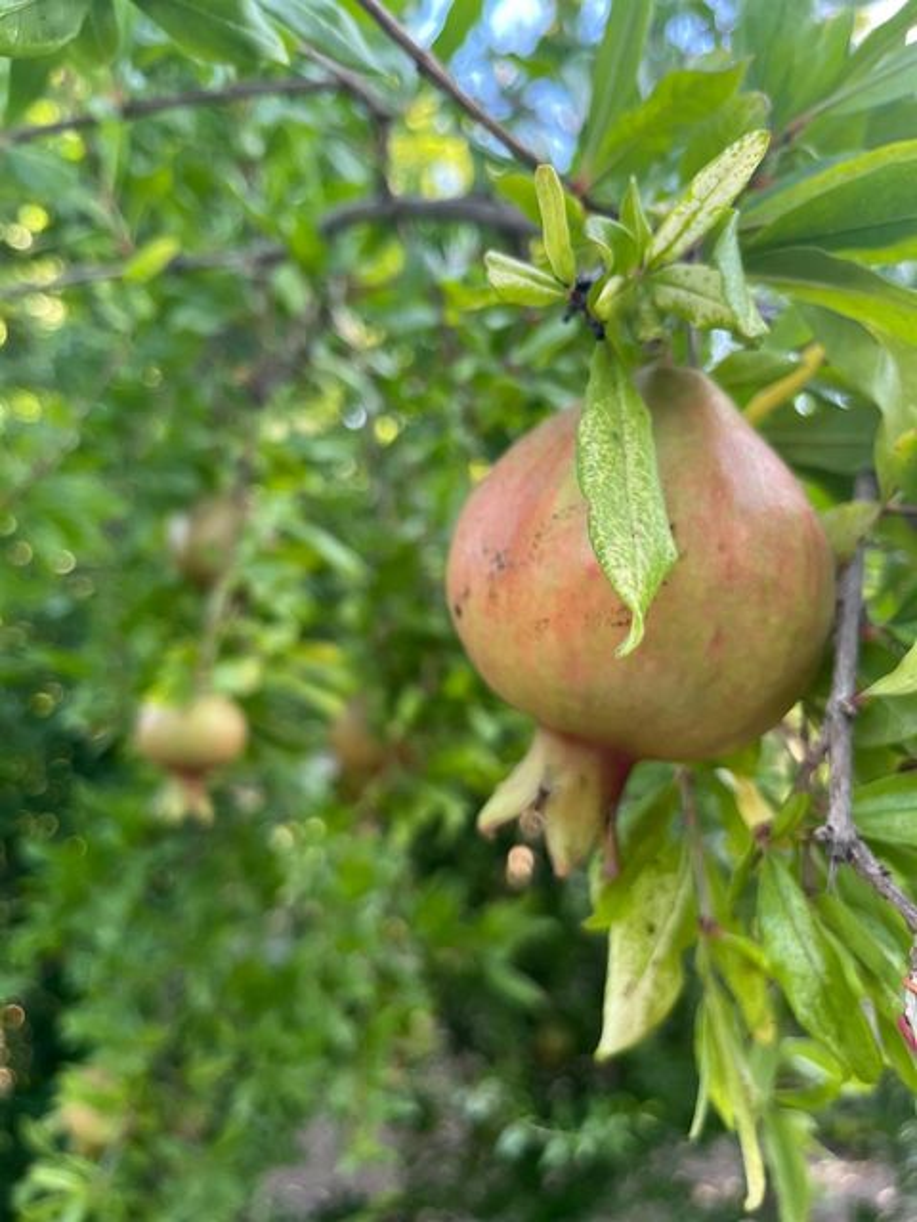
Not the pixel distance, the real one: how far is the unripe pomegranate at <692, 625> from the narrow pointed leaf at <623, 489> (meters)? Approximately 0.041 m.
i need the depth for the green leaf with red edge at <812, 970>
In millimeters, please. Approximately 337 mm.
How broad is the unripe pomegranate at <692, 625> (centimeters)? Approximately 7.5 cm.
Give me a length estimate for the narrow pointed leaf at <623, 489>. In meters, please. Approximately 0.052 m.
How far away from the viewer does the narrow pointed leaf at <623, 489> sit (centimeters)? Approximately 31.7 cm.
